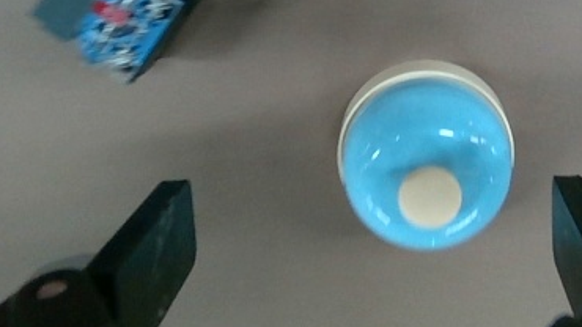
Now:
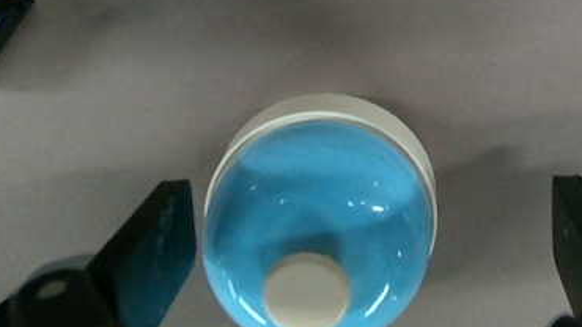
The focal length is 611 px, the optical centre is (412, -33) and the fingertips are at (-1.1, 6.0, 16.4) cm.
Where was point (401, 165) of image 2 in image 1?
[489, 109]
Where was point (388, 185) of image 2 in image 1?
[482, 123]
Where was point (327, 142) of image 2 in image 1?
[438, 92]
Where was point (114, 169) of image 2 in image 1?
[263, 117]
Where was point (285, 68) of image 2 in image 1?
[397, 39]
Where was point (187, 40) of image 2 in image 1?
[323, 19]
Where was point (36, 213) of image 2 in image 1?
[204, 151]
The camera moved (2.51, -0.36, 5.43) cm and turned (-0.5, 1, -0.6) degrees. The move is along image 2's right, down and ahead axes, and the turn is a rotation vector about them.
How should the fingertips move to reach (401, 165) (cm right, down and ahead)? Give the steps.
Same point in image 1: (489, 109)
Lens distortion: small
With the camera's turn undone = (489, 109) rotated by (0.5, -1, 0.6) degrees = (477, 104)
Parallax in x = 477 - 401 = 76 px
Pixels from centre = 477 - 412 = 65 px
Depth = (focal length * move right - pixels from centre * move ahead) / parallax = (611 * 2.51 - 65 * 5.43) / 76 = (1533.61 - 352.95) / 76 = 1180.66 / 76 = 15.5 cm
Right of the camera = (x - centre x) * depth / focal length = (401 - 412) * 15.5 / 611 = -0.3 cm
Down from the camera = (y - centre y) * depth / focal length = (165 - (-33)) * 15.5 / 611 = 5.0 cm
Offset = (right, down, depth) - fingertips = (-0.3, 5.0, 15.5) - (-1.1, 6.0, 16.4) = (0.8, -1.0, -0.9) cm
Would closing now pinch that exact spot? maybe
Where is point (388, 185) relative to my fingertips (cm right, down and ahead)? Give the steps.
Same point in image 1: (482, 123)
Lens distortion: small
With the camera's turn undone = (482, 123) rotated by (0.5, -1, 0.6) degrees = (469, 118)
Parallax in x = 469 - 388 = 81 px
Pixels from centre = 469 - 412 = 57 px
Depth = (focal length * move right - pixels from centre * move ahead) / parallax = (611 * 2.51 - 57 * 5.43) / 81 = (1533.61 - 309.51) / 81 = 1224.1 / 81 = 15.1 cm
Right of the camera = (x - centre x) * depth / focal length = (388 - 412) * 15.1 / 611 = -0.6 cm
Down from the camera = (y - centre y) * depth / focal length = (185 - (-33)) * 15.1 / 611 = 5.4 cm
Offset = (right, down, depth) - fingertips = (-0.6, 5.4, 15.1) - (-1.1, 6.0, 16.4) = (0.5, -0.6, -1.3) cm
Would closing now pinch that exact spot? yes
